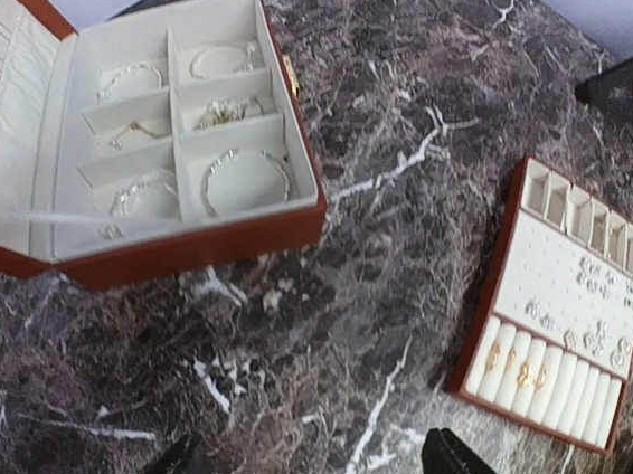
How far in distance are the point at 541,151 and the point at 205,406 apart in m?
0.37

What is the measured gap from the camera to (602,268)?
0.26 meters

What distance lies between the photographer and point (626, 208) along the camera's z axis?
318 mm

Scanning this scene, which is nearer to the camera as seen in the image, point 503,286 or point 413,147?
point 503,286

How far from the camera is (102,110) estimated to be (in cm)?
26.9

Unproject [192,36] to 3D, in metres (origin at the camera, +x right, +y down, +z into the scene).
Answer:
(-0.116, -0.192, 0.319)

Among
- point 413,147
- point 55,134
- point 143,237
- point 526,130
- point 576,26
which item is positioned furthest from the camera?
point 576,26

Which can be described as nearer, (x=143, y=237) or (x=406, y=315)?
(x=143, y=237)

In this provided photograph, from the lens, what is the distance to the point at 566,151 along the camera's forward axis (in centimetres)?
33.5

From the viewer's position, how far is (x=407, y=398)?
0.24 m

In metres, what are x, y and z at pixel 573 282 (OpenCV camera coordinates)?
(0.202, 0.034, 0.254)

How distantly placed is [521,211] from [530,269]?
0.05m

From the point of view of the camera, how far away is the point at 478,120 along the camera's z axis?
0.34m

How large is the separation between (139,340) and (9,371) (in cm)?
12.0

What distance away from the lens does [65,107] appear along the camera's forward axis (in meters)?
0.23

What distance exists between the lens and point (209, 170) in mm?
281

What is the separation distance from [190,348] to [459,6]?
493 millimetres

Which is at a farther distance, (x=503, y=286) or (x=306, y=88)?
(x=306, y=88)

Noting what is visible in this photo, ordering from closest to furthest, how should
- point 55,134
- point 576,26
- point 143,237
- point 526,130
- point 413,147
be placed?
point 143,237 < point 55,134 < point 413,147 < point 526,130 < point 576,26

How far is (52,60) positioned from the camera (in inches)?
9.84

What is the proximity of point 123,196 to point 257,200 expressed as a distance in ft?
0.35

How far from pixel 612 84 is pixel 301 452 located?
31.0cm

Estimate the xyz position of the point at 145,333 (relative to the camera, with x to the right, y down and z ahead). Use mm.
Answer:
(-117, 66, 240)
